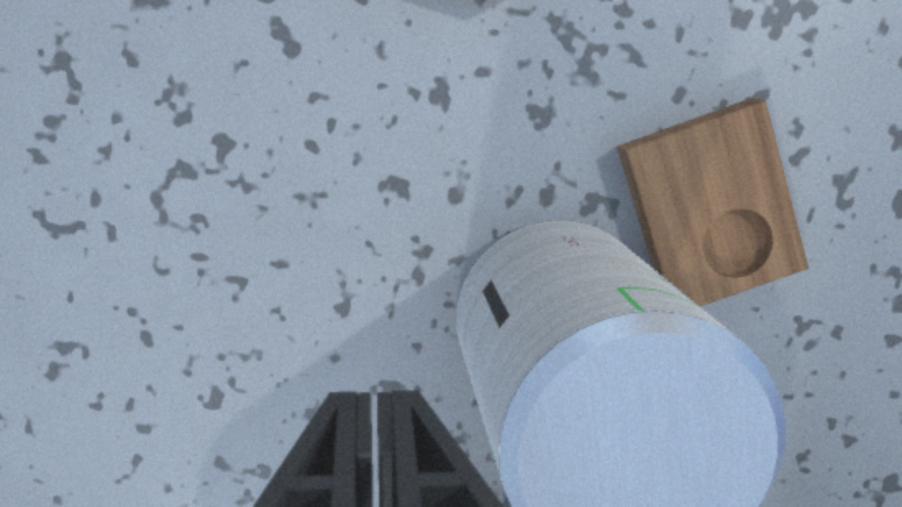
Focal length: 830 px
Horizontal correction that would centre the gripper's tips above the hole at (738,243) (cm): 13.5
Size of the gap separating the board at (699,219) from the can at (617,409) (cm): 0.4
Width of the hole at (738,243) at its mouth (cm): 2.6
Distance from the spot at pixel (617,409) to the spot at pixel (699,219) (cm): 11.8
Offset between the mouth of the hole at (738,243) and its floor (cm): 0.5
